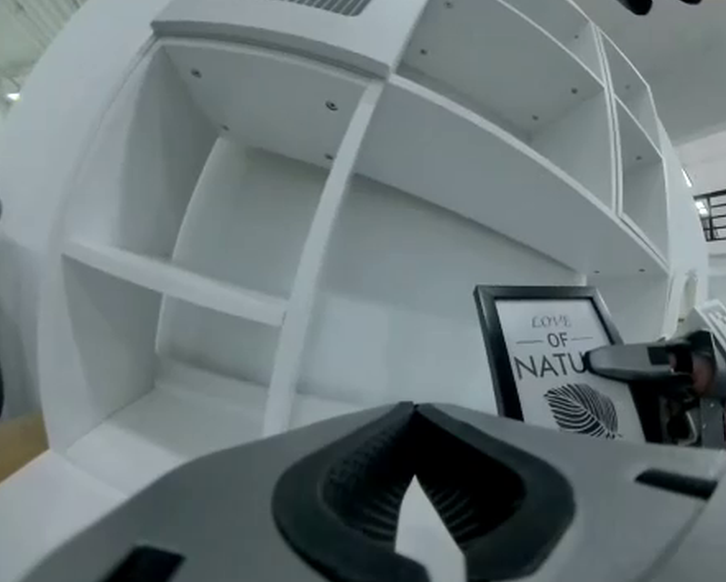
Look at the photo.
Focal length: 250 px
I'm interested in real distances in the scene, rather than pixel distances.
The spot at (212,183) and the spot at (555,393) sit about 57 cm from each other.
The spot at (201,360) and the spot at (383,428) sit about 46 cm from each other.
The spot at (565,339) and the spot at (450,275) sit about 32 cm from each other.
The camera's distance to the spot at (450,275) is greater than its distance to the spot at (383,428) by 41 cm.
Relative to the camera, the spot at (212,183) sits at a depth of 41 cm.
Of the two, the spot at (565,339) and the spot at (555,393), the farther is the spot at (565,339).
